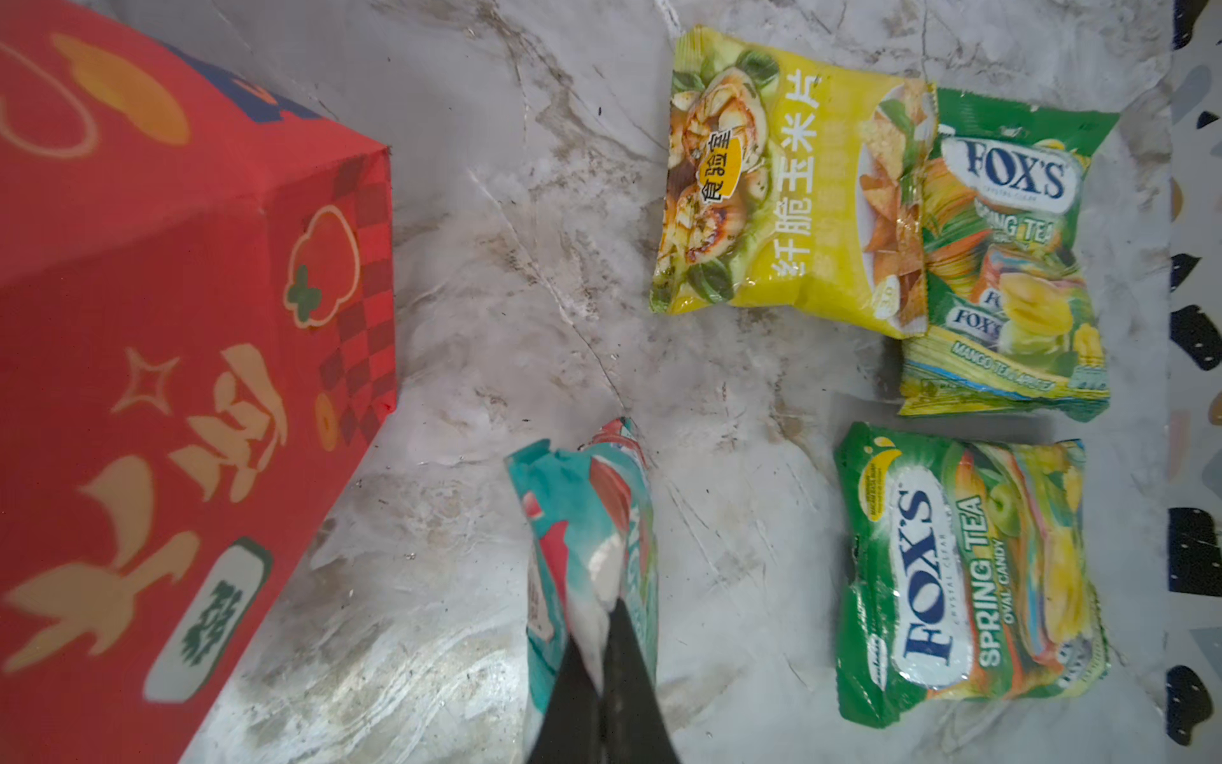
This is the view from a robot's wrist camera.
Considering only the vertical axis of the image, is the green packet located at (969, 614) down or up from the yellow packet located at (799, 139)? Answer in JSON.
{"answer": "down"}
Does the green packet located at (969, 614) have a width larger than 4.9 cm? Answer in JSON.
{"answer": true}
Is the yellow packet located at (799, 139) narrow enough to be grasped by fingers that can open only to 20 cm? Answer in JSON.
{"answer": true}
